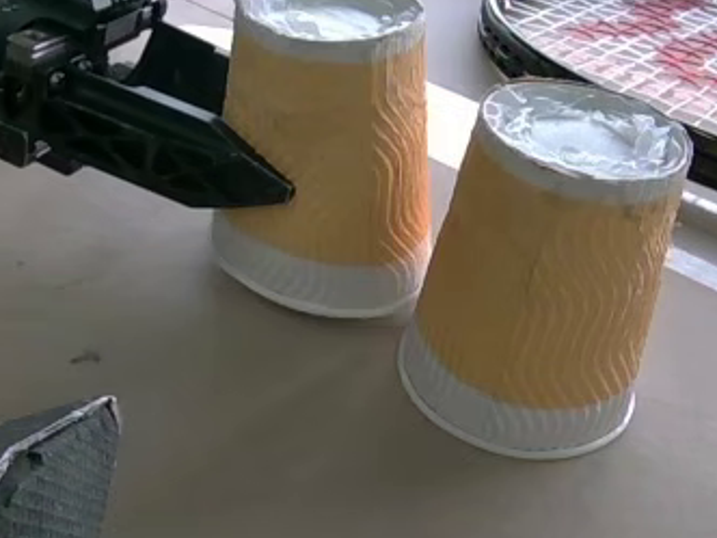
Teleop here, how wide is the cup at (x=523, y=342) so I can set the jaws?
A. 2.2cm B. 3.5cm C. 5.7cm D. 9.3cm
C
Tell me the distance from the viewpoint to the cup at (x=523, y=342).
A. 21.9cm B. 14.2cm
A
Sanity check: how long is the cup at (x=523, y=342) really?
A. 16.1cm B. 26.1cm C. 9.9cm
C
